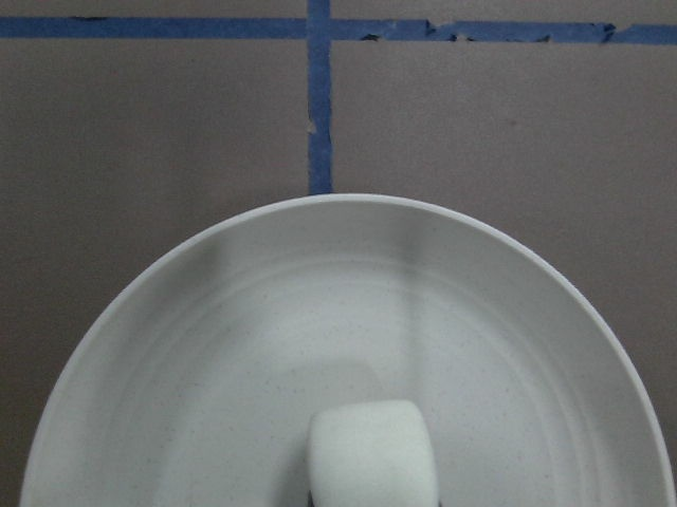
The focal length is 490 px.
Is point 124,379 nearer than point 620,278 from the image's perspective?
Yes

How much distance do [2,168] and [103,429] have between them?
0.113m

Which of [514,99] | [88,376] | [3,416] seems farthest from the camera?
[514,99]

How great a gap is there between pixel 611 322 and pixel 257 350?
0.452 feet

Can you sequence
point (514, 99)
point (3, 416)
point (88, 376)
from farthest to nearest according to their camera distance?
point (514, 99) > point (3, 416) > point (88, 376)

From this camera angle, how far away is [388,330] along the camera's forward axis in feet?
0.598

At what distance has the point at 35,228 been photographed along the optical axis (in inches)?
7.50

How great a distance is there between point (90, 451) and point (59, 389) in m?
0.024

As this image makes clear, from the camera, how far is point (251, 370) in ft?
0.583

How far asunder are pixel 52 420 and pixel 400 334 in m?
0.117

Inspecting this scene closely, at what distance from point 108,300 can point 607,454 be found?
18.7 cm

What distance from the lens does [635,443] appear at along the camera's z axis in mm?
161

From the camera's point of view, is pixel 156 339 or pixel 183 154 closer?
pixel 156 339

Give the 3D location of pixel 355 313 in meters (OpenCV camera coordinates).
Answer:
(0.007, 0.021, 0.183)

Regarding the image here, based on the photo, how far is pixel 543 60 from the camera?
0.211 metres

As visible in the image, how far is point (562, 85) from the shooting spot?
0.688 ft

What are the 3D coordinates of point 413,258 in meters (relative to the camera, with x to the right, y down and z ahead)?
(0.027, 0.001, 0.179)

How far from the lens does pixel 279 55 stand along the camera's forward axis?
0.207 m

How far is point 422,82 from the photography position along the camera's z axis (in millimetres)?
207

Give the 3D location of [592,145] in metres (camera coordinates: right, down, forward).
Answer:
(0.106, -0.046, 0.205)

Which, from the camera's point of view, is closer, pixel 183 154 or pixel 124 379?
pixel 124 379

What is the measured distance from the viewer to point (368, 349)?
0.181 metres

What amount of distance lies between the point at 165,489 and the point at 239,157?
0.125 m
